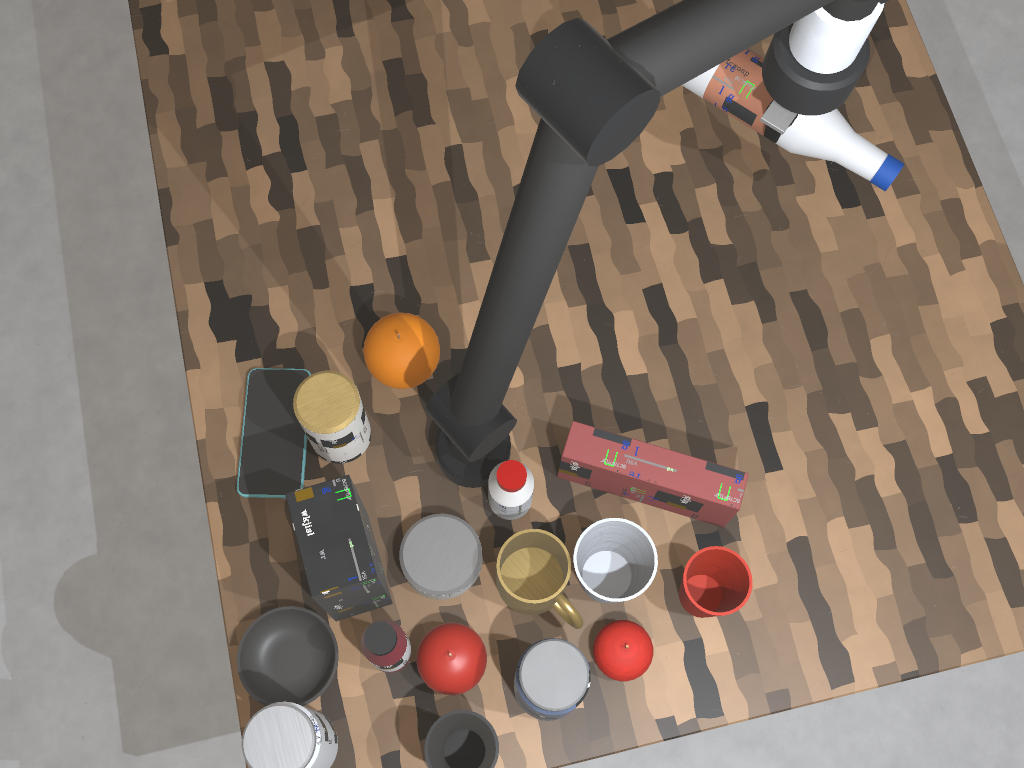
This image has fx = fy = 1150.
the surface at [463, 301] camera range:
1305 mm
point-to-point distance the box located at [652, 475]–the can located at [441, 556]:
231 mm
the surface at [684, 481] camera range:
1150 mm
